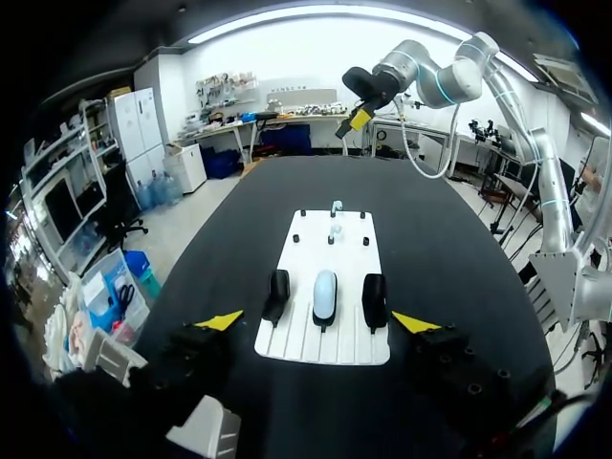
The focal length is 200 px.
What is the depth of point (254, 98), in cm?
247.3
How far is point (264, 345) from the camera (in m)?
0.211
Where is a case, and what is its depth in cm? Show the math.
Location: (324, 295)
Edges: (312, 300), (335, 301)
Size in pixels = sqrt((335 - 312)^2 + (301 - 300)^2) = 23 px
True size ≈ 2.5 cm
Depth = focal length * true size / size in pixels = 200 * 2.5 / 23 = 21.7 cm
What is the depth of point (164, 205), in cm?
220.7
